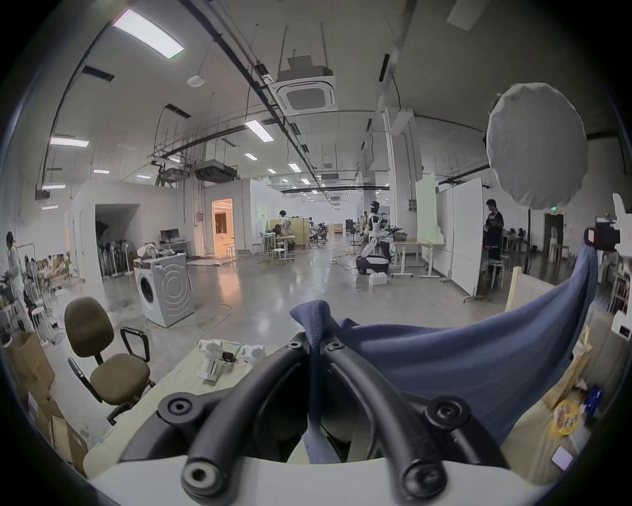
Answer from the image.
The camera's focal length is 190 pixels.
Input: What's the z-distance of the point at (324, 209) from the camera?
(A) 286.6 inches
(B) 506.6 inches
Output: A
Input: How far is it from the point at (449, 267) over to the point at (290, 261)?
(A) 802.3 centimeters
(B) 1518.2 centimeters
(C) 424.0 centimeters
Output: C
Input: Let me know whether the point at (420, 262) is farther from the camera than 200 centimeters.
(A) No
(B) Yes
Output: B
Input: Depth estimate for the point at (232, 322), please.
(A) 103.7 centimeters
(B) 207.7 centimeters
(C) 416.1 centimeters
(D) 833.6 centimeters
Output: B
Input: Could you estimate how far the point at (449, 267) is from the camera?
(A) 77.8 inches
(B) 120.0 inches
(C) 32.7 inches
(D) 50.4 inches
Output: B
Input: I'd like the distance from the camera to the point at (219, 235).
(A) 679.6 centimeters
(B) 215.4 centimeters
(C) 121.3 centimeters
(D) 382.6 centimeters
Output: A
